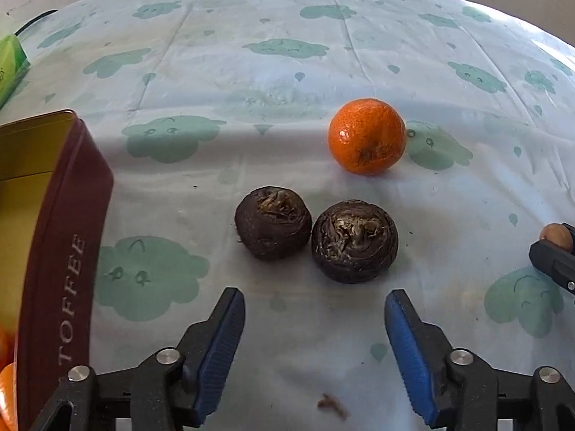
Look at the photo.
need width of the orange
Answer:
1.7 inches
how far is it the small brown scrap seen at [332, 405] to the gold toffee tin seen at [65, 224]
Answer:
5.5 inches
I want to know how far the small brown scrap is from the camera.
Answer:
4.5 inches
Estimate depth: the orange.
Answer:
6.1 inches
